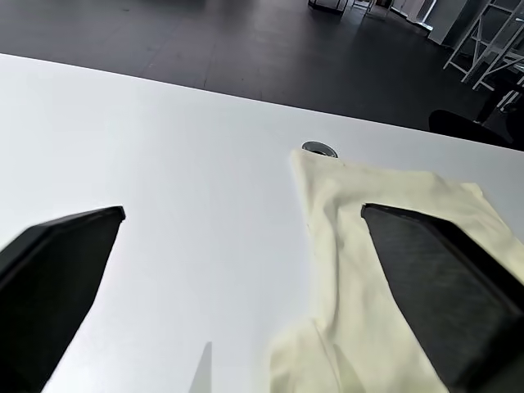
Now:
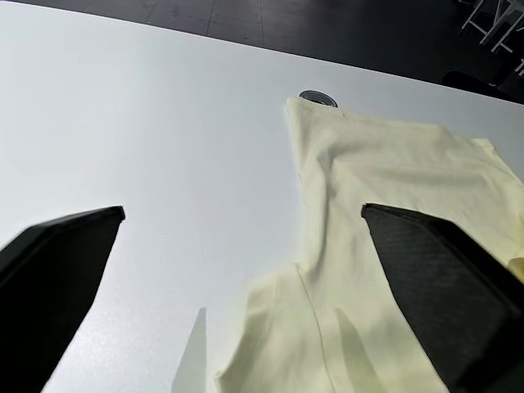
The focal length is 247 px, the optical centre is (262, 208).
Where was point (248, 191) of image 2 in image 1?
[263, 245]
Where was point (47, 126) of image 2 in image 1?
[74, 184]
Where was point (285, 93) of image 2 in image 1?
[288, 146]
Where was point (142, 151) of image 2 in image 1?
[163, 208]
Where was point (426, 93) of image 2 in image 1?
[417, 141]
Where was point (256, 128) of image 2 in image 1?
[266, 180]
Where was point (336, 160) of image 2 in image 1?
[340, 210]
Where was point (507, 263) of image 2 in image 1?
hidden
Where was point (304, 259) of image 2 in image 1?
[320, 313]
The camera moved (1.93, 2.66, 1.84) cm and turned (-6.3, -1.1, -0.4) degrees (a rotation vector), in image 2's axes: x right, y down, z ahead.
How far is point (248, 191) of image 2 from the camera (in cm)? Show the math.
In image 1: (263, 245)
Lens distortion: small
Without the rotation = (263, 245) rotated by (6.3, 1.1, 0.4) degrees = (268, 218)
Parallax in y = 218 − 191 = 27 px
Pixels from centre = 218 − 208 = 10 px
Depth = (focal length × move down − pixels from centre × move ahead) ÷ parallax = (247 × 2.66 − 10 × 1.84) ÷ 27 = (657.02 − 18.4) ÷ 27 = 638.62 ÷ 27 = 23.7 cm
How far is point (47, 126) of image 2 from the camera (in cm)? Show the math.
In image 1: (74, 184)
Lens distortion: small
Without the rotation = (74, 184) rotated by (6.3, 1.1, 0.4) degrees = (79, 155)
Parallax in x = 79 − 47 = 32 px
Pixels from centre = 79 − 262 = -183 px
Depth = (focal length × move right − pixels from centre × move ahead) ÷ parallax = (247 × 1.93 − (-183) × 1.84) ÷ 32 = (476.71 − (-336.72)) ÷ 32 = 813.43 ÷ 32 = 25.4 cm
